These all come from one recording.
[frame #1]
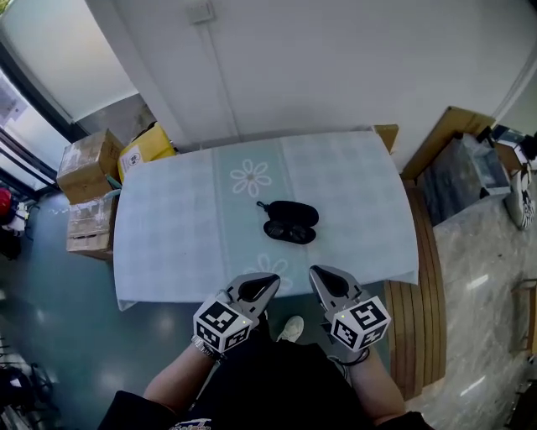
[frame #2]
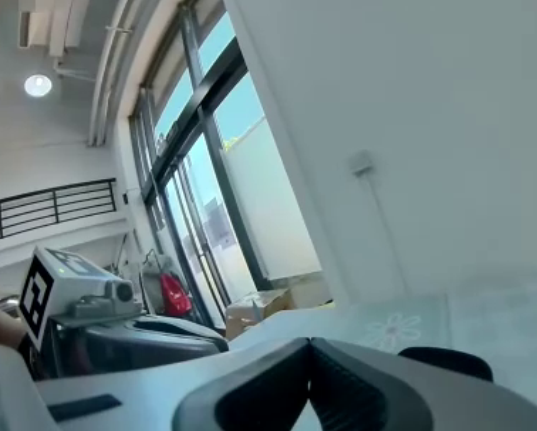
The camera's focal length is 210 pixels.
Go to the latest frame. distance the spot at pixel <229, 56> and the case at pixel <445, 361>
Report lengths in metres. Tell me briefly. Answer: About 2.20 m.
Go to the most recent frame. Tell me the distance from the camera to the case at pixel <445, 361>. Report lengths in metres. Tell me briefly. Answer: 0.20 m.
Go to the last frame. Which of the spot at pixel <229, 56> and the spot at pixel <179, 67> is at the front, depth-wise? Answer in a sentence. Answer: The spot at pixel <229, 56> is nearer the lens.
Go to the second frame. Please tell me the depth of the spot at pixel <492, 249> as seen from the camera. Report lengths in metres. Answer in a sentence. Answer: It's about 0.49 m away.
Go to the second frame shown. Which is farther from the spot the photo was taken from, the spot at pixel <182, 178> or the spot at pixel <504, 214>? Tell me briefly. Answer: Looks like the spot at pixel <182, 178>.
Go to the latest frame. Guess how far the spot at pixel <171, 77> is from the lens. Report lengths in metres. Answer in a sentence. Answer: It's about 2.69 m away.
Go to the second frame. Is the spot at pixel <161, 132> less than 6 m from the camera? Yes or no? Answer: yes
